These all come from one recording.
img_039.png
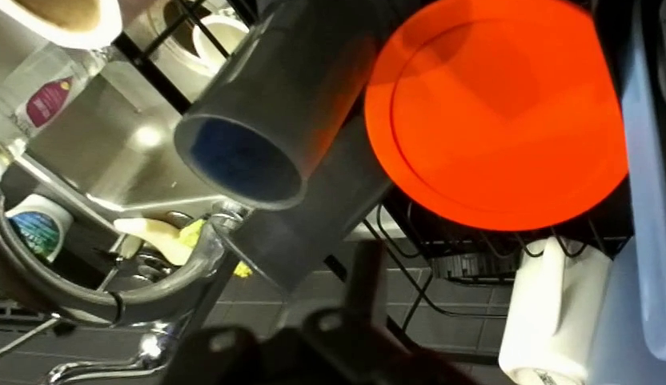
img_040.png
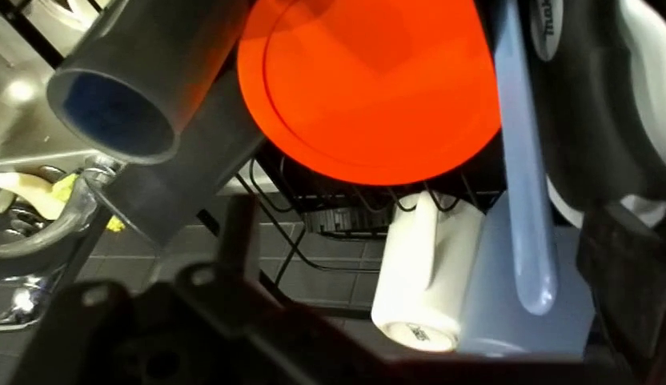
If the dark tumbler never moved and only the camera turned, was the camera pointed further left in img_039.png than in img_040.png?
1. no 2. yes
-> 2. yes
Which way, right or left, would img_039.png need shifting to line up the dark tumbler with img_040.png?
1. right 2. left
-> 2. left
